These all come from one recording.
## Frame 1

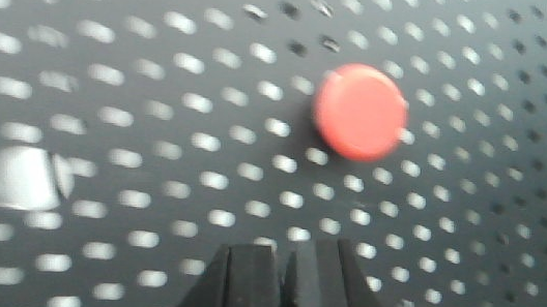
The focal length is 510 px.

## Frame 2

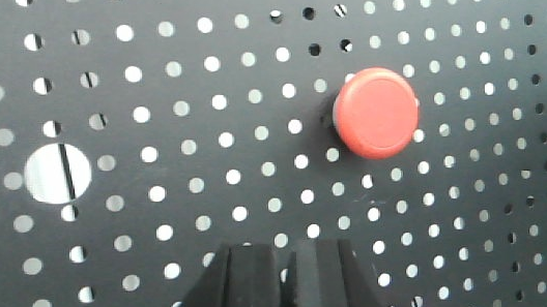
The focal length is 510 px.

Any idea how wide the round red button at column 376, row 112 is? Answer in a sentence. The real width of the round red button at column 376, row 112 is roughly 3.8 centimeters.
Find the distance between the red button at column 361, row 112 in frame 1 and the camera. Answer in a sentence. The distance from the camera to the red button at column 361, row 112 in frame 1 is 21.2 centimeters.
